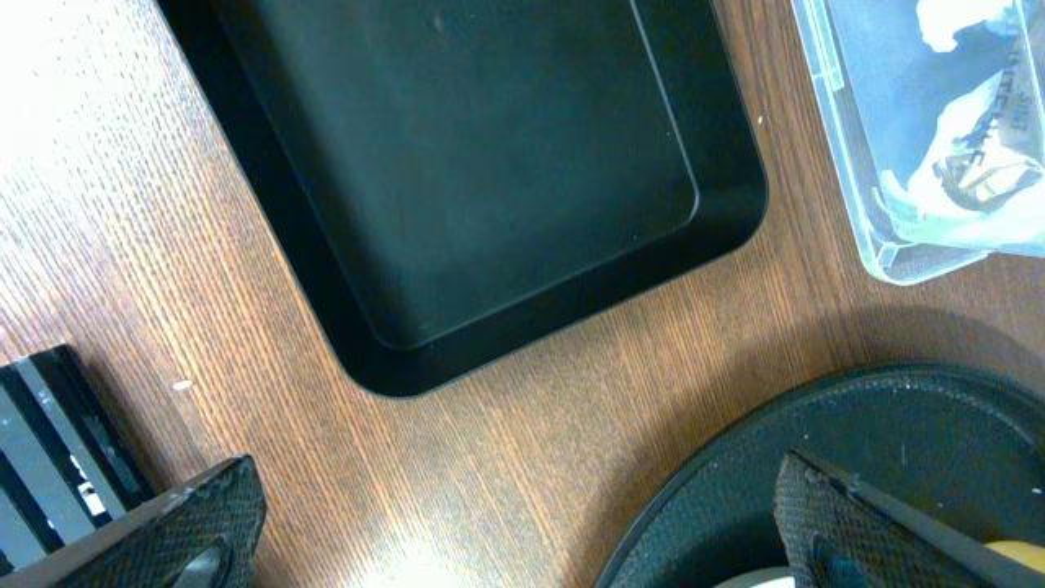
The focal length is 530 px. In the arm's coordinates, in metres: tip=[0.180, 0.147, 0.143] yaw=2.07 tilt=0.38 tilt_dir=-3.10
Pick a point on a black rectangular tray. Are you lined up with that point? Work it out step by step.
Black rectangular tray: at (495, 147)
Where the gripper would land: (467, 333)
Offset right in the picture ≈ 0.014 m
Offset up in the picture ≈ 0.082 m
Picture right, in the arm's axes = (cos(yaw), sin(yaw)) = (cos(2.07), sin(2.07)) = (-0.479, 0.878)
Picture up, in the arm's axes = (-sin(yaw), cos(yaw)) = (-0.878, -0.479)
Move = offset right × picture right + offset up × picture up = 0.014 × (-0.479, 0.878) + 0.082 × (-0.878, -0.479) = (-0.079, -0.027) m
New position = tip + move = (0.180, 0.147) + (-0.079, -0.027) = (0.101, 0.120) m
Distance to move = √((-0.079)² + (-0.027)²) = 0.083 m
Lined up (within 0.02 m)? 0.083 ≥ 0.02, so no
